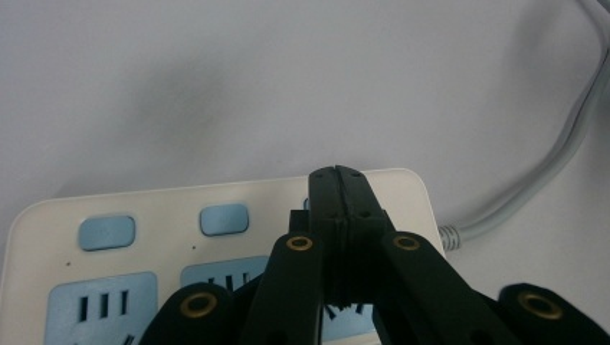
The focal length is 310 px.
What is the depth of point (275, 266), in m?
0.064
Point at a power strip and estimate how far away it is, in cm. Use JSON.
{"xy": [216, 237], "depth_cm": 12.4}
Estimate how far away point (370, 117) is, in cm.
19.1
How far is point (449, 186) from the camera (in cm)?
18.4
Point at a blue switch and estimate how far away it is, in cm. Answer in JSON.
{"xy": [225, 219], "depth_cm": 12.6}
